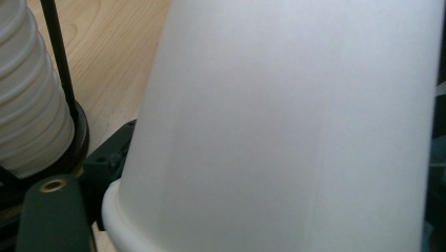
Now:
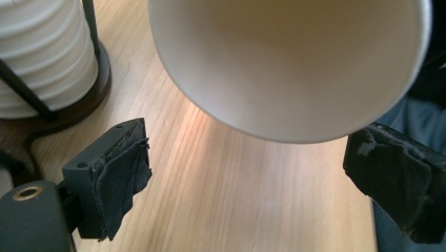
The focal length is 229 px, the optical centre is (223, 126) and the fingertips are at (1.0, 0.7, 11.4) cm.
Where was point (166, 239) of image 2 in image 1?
out of view
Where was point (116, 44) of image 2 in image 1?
[95, 105]
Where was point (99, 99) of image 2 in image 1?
[74, 161]
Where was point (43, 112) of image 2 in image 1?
[10, 183]
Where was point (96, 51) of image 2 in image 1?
[73, 114]
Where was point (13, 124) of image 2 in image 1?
out of view
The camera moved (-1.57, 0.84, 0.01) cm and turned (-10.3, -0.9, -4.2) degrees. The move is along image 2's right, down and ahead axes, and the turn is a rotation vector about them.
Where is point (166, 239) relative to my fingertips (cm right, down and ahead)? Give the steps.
Same point in image 1: out of view, so can't triangulate
Depth by eye ≈ 15.6 cm
Right of the camera = (x − centre x) × depth ÷ focal length = (166 − 223) × 15.6 ÷ 229 = -3.9 cm
Down from the camera = (y − centre y) × depth ÷ focal length = (239 − 126) × 15.6 ÷ 229 = 7.7 cm
Offset = (right, down, depth) − fingertips = (-3.9, 7.7, 15.6) − (1.0, 0.7, 11.4) = (-4.9, 7.0, 4.2) cm
If I closed now, would that point be between the fingertips? no
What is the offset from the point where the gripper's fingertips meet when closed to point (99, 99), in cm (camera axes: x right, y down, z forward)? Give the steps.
Same point in image 1: (74, 161)
Lens distortion: small
Without the rotation = (74, 161) rotated by (10.3, 0.9, 4.2) degrees = (79, 109)
Shift in x = 79 − 99 = -20 px
Pixels from centre = 79 − 223 = -144 px
Depth = (focal length × move right − pixels from centre × move ahead) ÷ shift = (229 × (-1.57) − (-144) × 0.01) ÷ (-20) = (-359.53 − (-1.44)) ÷ (-20) = -358.09 ÷ (-20) = 17.9 cm
Right of the camera = (x − centre x) × depth ÷ focal length = (99 − 223) × 17.9 ÷ 229 = -9.7 cm
Down from the camera = (y − centre y) × depth ÷ focal length = (99 − 126) × 17.9 ÷ 229 = -2.1 cm
Offset = (right, down, depth) − fingertips = (-9.7, -2.1, 17.9) − (1.0, 0.7, 11.4) = (-10.7, -2.8, 6.5) cm
If I closed now, would that point be between the fingertips? no
